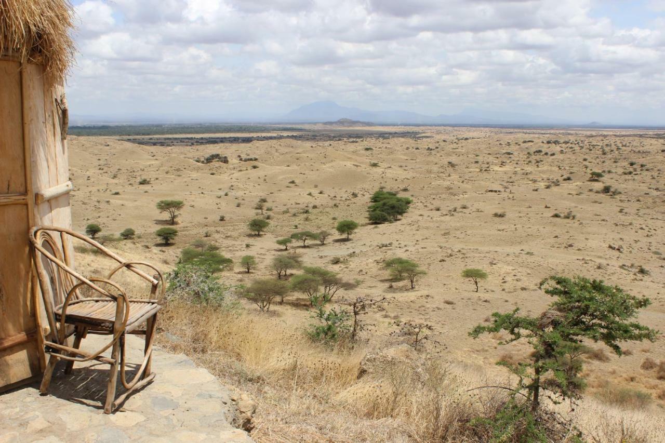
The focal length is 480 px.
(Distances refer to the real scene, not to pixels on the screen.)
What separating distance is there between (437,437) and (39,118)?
4.31 metres

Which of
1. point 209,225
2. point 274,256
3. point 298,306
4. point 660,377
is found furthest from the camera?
point 209,225

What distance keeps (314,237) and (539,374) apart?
25180mm

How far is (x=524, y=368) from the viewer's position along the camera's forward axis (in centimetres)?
528

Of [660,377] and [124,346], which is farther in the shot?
[660,377]

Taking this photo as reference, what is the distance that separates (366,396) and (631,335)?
3.15 m

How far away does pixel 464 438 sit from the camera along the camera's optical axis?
4402 millimetres

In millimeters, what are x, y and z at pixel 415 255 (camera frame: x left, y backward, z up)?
(-4416, -25547, -1816)

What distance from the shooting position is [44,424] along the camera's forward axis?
10.5 feet

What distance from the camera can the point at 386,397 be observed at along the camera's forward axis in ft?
16.2

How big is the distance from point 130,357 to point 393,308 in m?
14.7

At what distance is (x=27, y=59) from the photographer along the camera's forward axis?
364 cm

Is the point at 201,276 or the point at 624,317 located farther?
the point at 201,276

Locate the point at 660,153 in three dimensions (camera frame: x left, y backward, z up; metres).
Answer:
(-41.70, -61.31, 8.65)

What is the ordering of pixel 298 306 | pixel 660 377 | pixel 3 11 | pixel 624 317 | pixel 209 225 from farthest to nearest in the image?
1. pixel 209 225
2. pixel 298 306
3. pixel 660 377
4. pixel 624 317
5. pixel 3 11

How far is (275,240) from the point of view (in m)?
31.0

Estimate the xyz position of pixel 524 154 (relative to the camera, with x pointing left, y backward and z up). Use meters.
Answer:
(-28.88, -72.38, 10.06)

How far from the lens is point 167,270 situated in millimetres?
16922

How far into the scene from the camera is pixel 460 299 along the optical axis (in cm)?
1952

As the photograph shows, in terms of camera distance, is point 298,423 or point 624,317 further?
point 624,317

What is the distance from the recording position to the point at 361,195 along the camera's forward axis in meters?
46.4

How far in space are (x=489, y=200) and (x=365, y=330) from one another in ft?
96.8

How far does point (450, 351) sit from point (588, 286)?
867 centimetres
